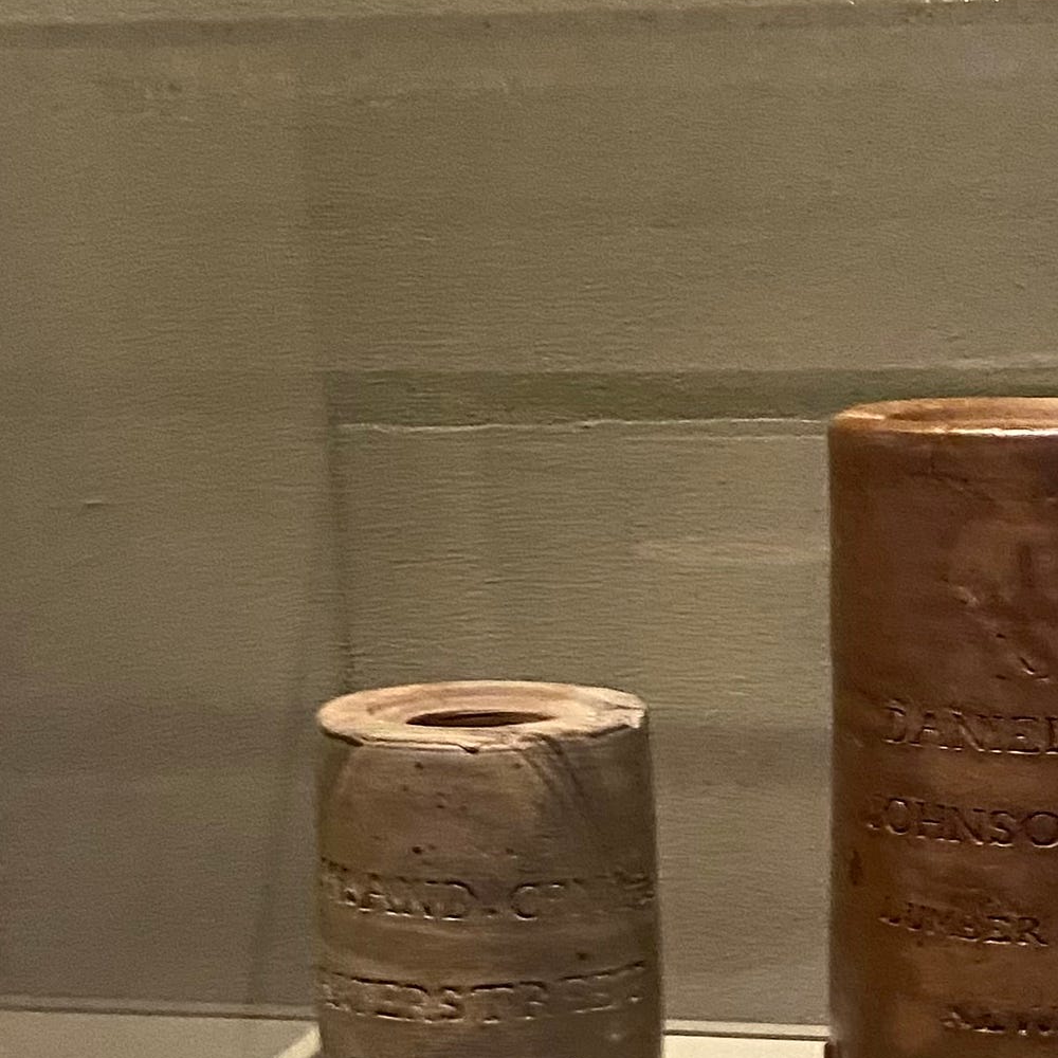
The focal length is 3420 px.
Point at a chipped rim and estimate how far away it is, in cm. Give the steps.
Pixel: (476, 714)
Opposite edges: (315, 717), (643, 708)
Apparent size = sqrt((643 - 315)**2 + (717 - 708)**2) = 328 px
Physical size ~ 9.0 cm
Distance from the camera = focal length * physical size / apparent size = 3420 * 9.0 / 328 = 93.8 cm
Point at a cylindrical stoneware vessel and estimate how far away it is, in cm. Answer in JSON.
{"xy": [1055, 808], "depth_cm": 89.4}
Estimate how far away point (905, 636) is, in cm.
90.4
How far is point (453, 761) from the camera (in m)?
0.88
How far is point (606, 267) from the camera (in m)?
1.09
